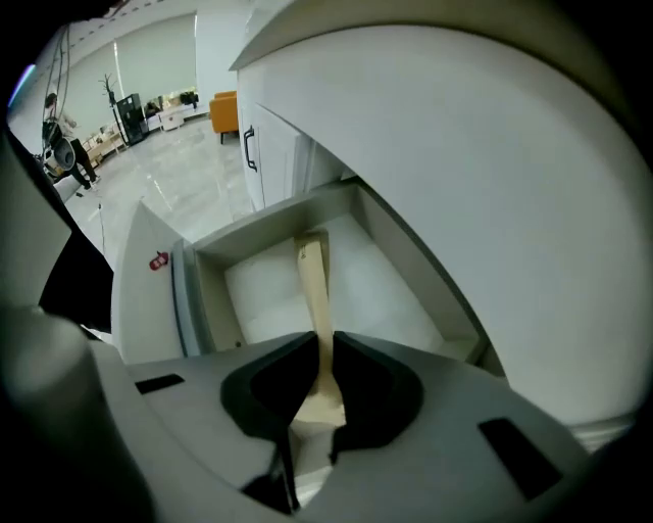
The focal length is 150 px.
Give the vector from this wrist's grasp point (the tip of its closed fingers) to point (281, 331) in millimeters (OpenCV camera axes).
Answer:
(-46, 30, 55)

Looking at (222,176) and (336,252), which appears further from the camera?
(222,176)

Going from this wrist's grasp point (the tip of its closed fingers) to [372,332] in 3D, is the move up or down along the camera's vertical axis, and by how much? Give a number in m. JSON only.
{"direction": "down", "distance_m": 0.032}

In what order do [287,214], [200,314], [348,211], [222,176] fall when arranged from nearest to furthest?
[200,314] < [287,214] < [348,211] < [222,176]

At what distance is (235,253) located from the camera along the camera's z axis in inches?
7.22

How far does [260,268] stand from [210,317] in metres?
0.092

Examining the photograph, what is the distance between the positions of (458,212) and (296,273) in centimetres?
17.8

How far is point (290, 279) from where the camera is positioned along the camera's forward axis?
19.2cm

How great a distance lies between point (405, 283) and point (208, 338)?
22.4 centimetres

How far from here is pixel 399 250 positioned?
0.178 meters

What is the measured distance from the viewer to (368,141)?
0.239 feet

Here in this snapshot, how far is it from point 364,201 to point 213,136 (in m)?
2.563

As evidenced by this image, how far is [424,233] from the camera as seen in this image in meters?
0.069

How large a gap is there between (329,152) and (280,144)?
0.085 meters

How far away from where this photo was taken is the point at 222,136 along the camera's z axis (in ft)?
4.226

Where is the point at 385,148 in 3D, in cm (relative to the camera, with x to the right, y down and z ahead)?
(2.9, -5.6, 6.6)

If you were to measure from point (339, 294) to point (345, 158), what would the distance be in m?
0.139

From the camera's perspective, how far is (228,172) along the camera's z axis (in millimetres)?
1092

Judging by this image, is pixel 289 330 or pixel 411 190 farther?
pixel 289 330

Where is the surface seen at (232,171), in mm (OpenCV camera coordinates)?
(-825, -748, 1101)

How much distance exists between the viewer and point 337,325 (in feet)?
0.534

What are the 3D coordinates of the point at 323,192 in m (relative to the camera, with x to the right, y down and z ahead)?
(-0.005, -0.083, 0.186)

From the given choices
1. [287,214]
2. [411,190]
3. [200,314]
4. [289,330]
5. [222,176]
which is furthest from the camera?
[222,176]

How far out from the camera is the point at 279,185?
267 mm

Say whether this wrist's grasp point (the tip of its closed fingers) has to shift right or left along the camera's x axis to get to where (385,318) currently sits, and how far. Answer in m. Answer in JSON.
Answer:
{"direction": "right", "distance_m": 0.075}

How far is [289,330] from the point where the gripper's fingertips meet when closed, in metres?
0.071

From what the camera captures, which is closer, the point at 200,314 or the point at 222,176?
the point at 200,314
